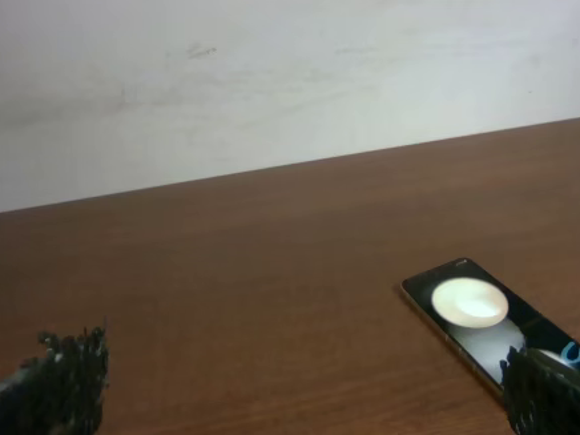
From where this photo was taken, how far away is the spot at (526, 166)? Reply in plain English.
The spot at (526, 166) appears at a camera distance of 20.5 in.
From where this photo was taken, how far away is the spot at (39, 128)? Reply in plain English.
The spot at (39, 128) appears at a camera distance of 23.0 in.
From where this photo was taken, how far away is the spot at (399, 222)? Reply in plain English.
The spot at (399, 222) appears at a camera distance of 17.9 in.
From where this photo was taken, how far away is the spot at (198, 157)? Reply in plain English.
The spot at (198, 157) appears at a camera distance of 24.4 in.
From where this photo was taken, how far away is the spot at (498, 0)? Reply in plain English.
The spot at (498, 0) appears at a camera distance of 21.3 in.
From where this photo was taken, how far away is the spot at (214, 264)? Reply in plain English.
The spot at (214, 264) appears at a camera distance of 17.4 in.
